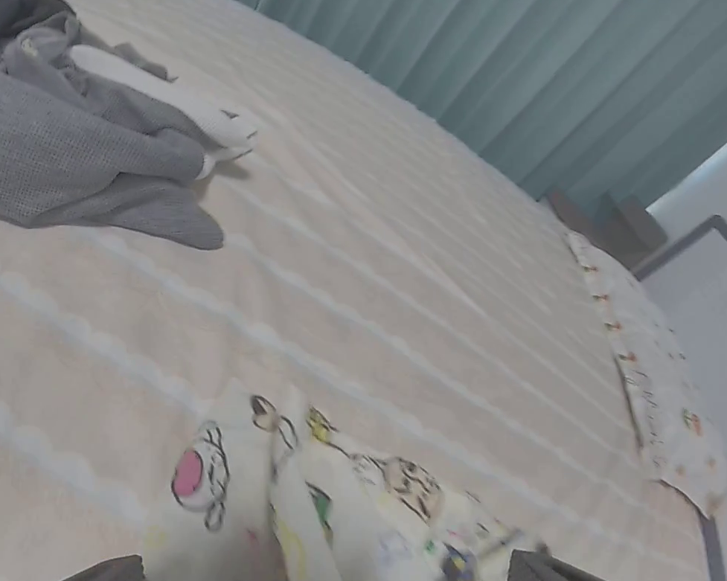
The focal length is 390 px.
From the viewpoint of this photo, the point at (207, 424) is 20.5 centimeters away.
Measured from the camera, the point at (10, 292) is 19.7 centimeters away.
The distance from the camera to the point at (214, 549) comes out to 15.1 centimeters.
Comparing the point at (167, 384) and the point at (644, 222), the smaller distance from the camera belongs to the point at (167, 384).
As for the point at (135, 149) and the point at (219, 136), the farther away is the point at (219, 136).
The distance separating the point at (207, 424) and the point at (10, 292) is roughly 16.5 centimeters.
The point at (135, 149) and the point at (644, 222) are 173.9 centimeters apart.
